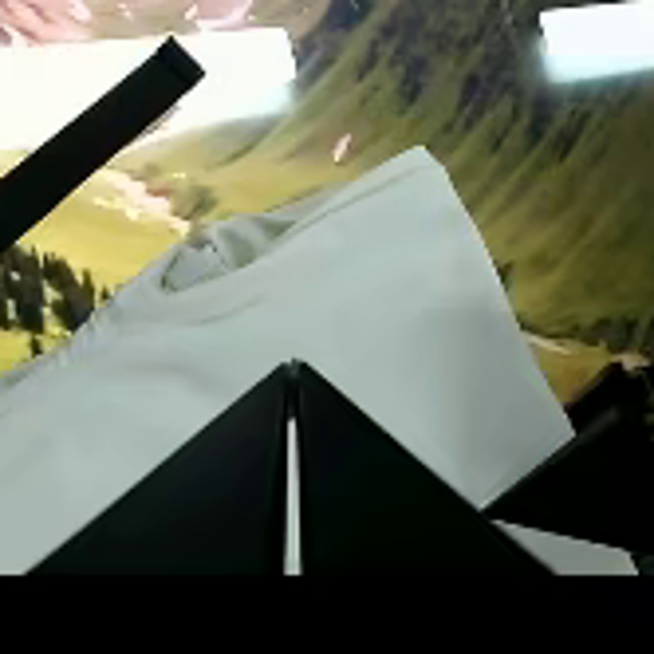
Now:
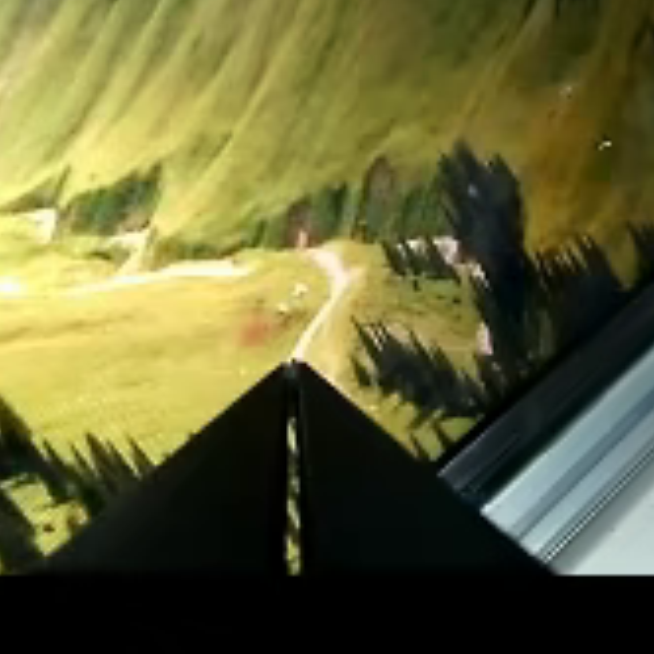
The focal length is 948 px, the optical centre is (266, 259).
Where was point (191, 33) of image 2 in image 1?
[542, 187]
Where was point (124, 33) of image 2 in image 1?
[498, 174]
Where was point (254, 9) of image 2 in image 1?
[587, 183]
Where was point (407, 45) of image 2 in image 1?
out of view
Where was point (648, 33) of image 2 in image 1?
out of view
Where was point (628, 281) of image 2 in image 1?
out of view
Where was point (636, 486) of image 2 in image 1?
out of view
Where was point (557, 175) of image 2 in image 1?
out of view
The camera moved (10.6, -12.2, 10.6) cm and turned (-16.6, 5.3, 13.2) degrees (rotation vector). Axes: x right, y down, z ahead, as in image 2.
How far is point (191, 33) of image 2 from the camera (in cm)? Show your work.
In image 1: (542, 187)
Lens distortion: small
Without the rotation = (542, 187) rotated by (16.6, -5.3, -13.2) degrees = (409, -153)
Parallax in x = 409 − 191 = 218 px
Pixels from centre = 409 − 266 = 143 px
Depth = (focal length × move right − pixels from centre × move ahead) ÷ parallax = (948 × 10.6 − 143 × 10.6) ÷ 218 = (10048.8 − 1515.8) ÷ 218 = 8533 ÷ 218 = 39.1 cm
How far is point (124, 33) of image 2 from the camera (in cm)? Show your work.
In image 1: (498, 174)
Lens distortion: small
Without the rotation = (498, 174) rotated by (16.6, -5.3, -13.2) degrees = (362, -158)
Parallax in x = 362 − 124 = 238 px
Pixels from centre = 362 − 266 = 96 px
Depth = (focal length × move right − pixels from centre × move ahead) ÷ parallax = (948 × 10.6 − 96 × 10.6) ÷ 238 = (10048.8 − 1017.6) ÷ 238 = 9031.2 ÷ 238 = 37.9 cm
